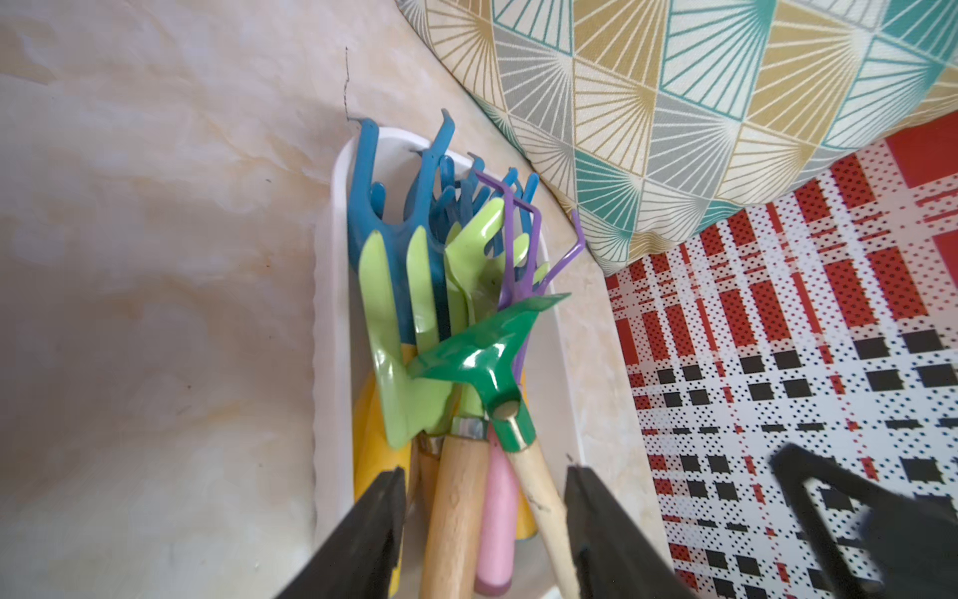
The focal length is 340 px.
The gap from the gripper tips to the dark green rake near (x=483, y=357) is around 5.6 centimeters.
